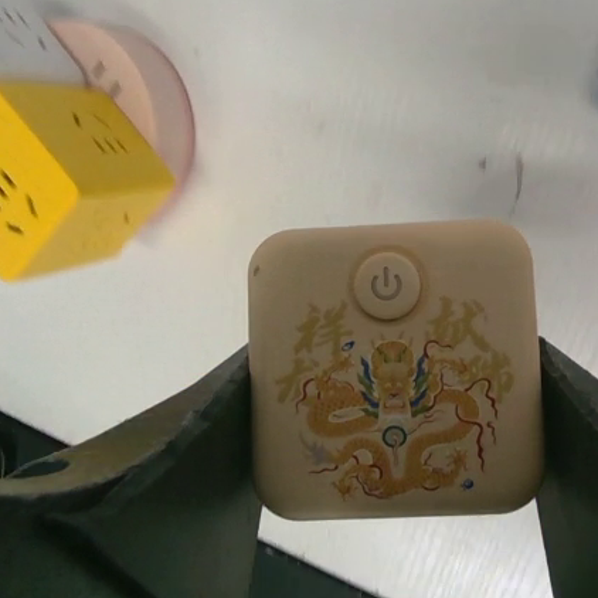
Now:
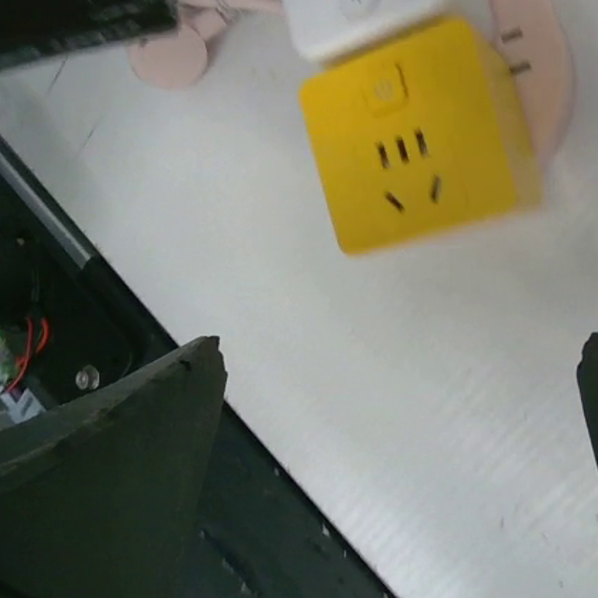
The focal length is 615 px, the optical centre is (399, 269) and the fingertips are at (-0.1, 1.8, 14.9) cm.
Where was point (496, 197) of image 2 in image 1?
[67, 192]
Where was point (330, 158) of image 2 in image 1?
out of view
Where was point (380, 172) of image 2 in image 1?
out of view
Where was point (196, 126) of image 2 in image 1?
out of view
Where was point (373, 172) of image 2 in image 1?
out of view
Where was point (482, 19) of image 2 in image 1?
[44, 70]
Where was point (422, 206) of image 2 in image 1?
[31, 223]
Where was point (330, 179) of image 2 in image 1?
out of view
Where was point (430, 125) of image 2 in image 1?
[5, 163]
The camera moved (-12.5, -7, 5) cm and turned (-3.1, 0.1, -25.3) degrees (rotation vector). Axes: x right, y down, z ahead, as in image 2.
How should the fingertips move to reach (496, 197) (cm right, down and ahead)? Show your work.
Match in image 1: (67, 192)
Lens distortion: small
Corrected for the turn = (67, 192) rotated by (3.1, -0.1, 25.3) degrees = (134, 22)
Parallax in x = 134 − 496 = -362 px
Pixels from centre = 134 − 399 = -265 px
Depth = (focal length × move right − pixels from centre × move ahead) / parallax = (615 × (-12.5) − (-265) × 5) / (-362) = (-7687.5 − (-1325)) / (-362) = -6362.5 / (-362) = 17.6 cm
Right of the camera = (x − centre x) × depth / focal length = (496 − 399) × 17.6 / 615 = 2.8 cm
Down from the camera = (y − centre y) × depth / focal length = (197 − 269) × 17.6 / 615 = -2.1 cm
Offset = (right, down, depth) − fingertips = (2.8, -2.1, 17.6) − (-0.1, 1.8, 14.9) = (2.9, -3.9, 2.7) cm
Between the fingers? no
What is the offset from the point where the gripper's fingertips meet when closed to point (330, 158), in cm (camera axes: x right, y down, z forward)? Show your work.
Match in image 1: out of view, so can't triangulate
Depth ≈ 19.1 cm
Right of the camera = (x − centre x) × depth / focal length = (330 − 399) × 19.1 / 615 = -2.1 cm
Down from the camera = (y − centre y) × depth / focal length = (158 − 269) × 19.1 / 615 = -3.4 cm
Offset = (right, down, depth) − fingertips = (-2.1, -3.4, 19.1) − (-0.1, 1.8, 14.9) = (-2.0, -5.2, 4.2) cm
Between the fingers? no
